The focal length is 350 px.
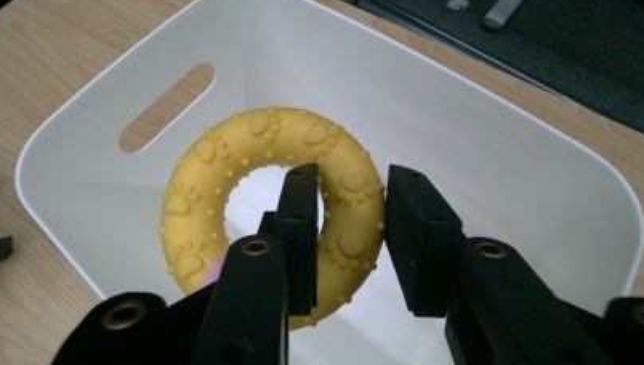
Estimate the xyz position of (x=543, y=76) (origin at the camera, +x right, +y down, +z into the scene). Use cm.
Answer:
(74.5, -35.8, 115.5)

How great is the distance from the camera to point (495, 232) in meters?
0.243

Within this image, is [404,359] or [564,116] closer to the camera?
[404,359]

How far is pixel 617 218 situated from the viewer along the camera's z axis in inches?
5.97

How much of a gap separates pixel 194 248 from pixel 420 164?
189 millimetres

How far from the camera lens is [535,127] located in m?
0.163

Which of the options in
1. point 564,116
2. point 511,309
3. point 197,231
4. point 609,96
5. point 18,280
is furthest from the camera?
point 609,96

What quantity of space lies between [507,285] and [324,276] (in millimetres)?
49

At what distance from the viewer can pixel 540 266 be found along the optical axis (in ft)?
0.667

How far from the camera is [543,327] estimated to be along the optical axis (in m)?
0.051

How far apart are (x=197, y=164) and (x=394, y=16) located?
137.1 centimetres

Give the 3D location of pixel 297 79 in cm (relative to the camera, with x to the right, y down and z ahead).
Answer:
(-1.9, -8.0, 26.8)

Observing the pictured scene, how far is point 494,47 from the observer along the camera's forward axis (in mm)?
1212

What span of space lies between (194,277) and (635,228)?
172mm

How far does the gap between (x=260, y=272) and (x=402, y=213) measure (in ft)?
0.132

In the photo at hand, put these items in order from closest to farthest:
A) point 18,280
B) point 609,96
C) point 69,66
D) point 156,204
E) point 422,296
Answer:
point 422,296 → point 156,204 → point 18,280 → point 69,66 → point 609,96

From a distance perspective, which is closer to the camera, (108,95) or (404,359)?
(108,95)

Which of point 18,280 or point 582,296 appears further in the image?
point 18,280

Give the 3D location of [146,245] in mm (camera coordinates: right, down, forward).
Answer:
(-123, 45, 245)

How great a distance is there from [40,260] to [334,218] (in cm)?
32.4

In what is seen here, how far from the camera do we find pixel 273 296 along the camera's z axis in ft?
0.191

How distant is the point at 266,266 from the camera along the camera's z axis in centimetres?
6.6

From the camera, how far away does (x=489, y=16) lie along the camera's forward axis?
4.002ft
